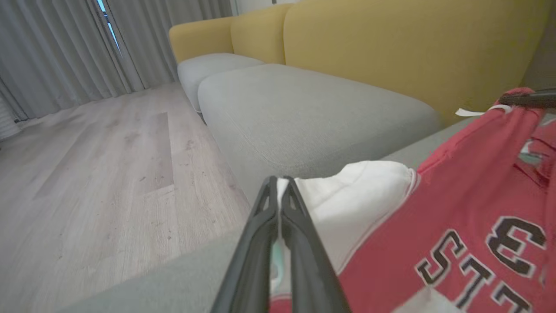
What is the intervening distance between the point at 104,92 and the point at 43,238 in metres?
2.607

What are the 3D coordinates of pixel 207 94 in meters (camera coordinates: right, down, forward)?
(-0.348, -0.354, 1.047)

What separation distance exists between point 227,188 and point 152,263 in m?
0.391

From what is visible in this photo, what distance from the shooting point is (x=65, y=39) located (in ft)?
7.593

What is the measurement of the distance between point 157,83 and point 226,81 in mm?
2472

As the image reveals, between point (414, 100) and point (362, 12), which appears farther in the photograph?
point (362, 12)

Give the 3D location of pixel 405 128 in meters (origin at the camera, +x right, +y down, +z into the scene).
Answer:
(0.327, -0.096, 0.540)

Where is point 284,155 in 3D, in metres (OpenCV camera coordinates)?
(0.014, -0.022, 0.475)

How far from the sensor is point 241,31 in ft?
6.326

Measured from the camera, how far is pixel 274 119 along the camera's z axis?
58.6 cm

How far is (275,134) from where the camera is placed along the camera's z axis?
0.532 metres

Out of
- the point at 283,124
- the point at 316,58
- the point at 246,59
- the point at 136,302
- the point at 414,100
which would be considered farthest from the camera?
the point at 246,59

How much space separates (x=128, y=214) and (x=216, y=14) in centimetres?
302.2

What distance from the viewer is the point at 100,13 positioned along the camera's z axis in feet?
7.686

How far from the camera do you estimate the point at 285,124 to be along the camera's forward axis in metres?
0.555

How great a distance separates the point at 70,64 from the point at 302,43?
2943 millimetres

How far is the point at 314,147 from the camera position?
47.7cm

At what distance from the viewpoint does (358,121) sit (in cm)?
53.7

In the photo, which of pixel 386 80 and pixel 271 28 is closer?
pixel 386 80

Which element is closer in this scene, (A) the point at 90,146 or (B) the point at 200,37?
(A) the point at 90,146

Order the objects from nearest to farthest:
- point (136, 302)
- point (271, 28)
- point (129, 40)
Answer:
point (136, 302)
point (271, 28)
point (129, 40)

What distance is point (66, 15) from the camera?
7.250 ft

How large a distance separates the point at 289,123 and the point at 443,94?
1.573 ft
